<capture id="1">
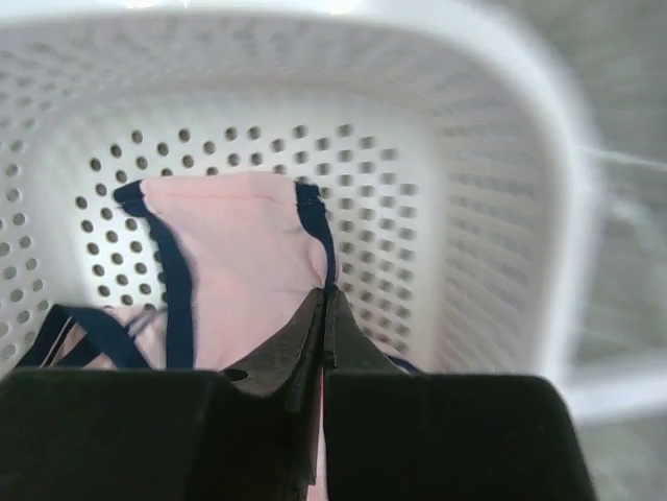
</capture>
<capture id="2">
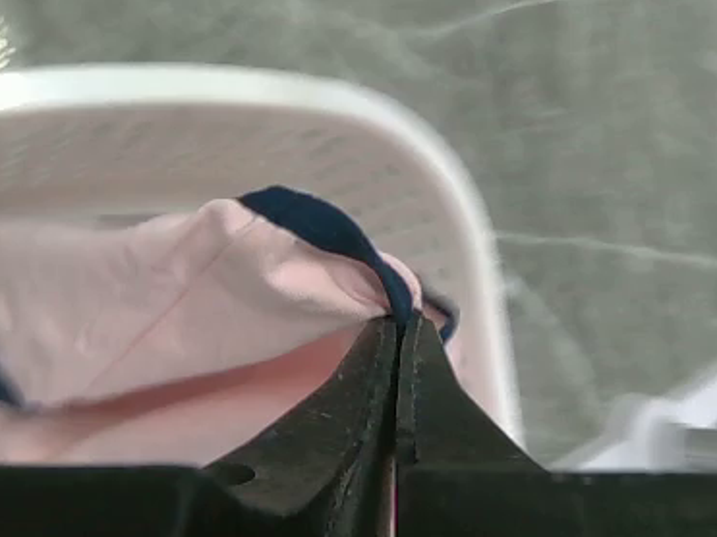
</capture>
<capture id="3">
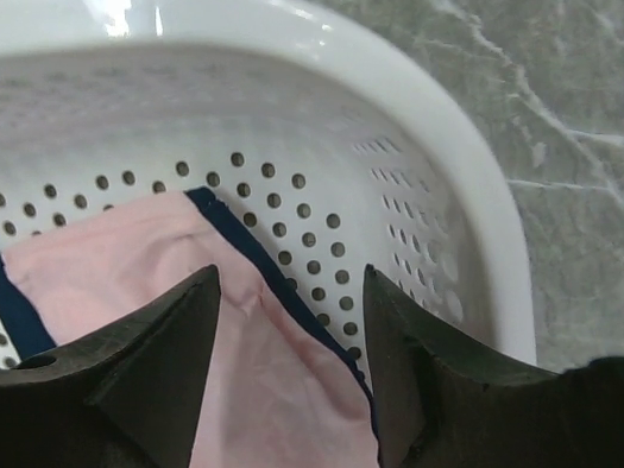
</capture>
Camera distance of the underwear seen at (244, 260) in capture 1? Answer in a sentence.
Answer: It's roughly 20.2cm from the lens.
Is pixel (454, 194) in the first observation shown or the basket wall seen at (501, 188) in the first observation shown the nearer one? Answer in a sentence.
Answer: That would be the basket wall seen at (501, 188) in the first observation shown.
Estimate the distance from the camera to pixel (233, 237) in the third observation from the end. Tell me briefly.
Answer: Approximately 19.8cm.
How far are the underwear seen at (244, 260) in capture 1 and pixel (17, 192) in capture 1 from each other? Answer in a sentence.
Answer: I'd say 10.1cm.
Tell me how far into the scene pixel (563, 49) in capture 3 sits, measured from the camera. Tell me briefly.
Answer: 16.7cm, roughly.
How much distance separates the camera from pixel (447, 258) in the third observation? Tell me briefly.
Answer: Roughly 12.2cm from the viewpoint.
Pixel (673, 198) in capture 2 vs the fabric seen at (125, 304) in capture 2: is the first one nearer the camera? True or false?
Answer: False
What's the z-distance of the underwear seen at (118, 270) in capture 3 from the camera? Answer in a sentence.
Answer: It's 18.1cm away.
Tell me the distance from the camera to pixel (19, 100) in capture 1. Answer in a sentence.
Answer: I'd estimate 14.7cm.
